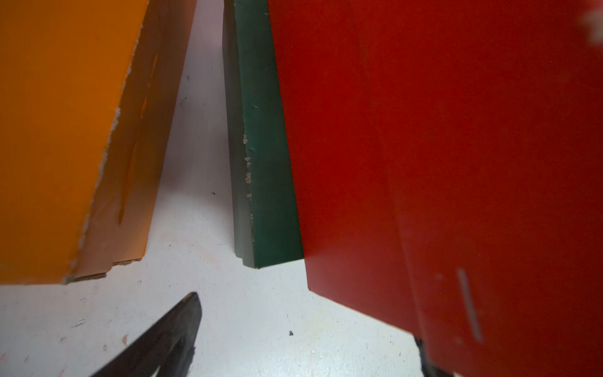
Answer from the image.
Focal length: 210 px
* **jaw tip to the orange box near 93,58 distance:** 15.3 centimetres
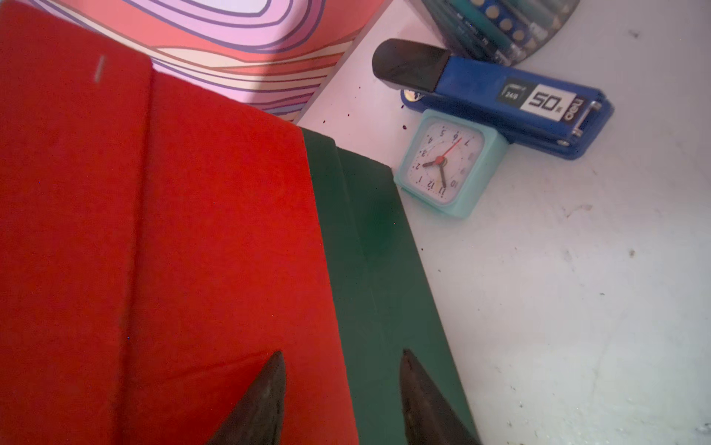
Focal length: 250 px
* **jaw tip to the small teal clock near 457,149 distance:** 15.2 centimetres
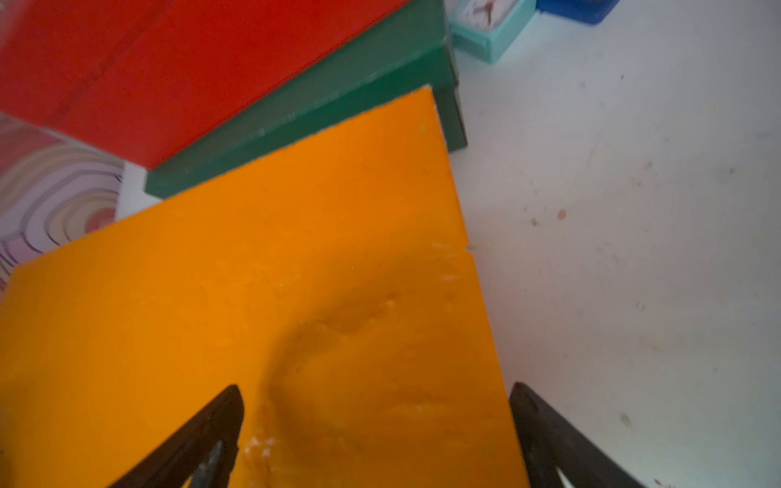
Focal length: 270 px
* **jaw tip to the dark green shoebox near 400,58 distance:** 18.9 centimetres
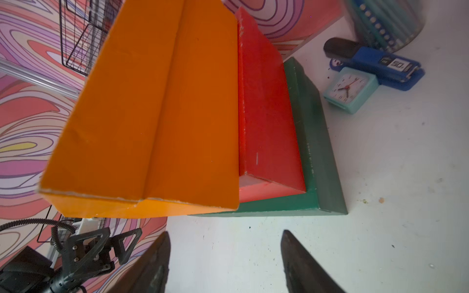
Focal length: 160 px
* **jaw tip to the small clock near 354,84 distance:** 33.7 centimetres
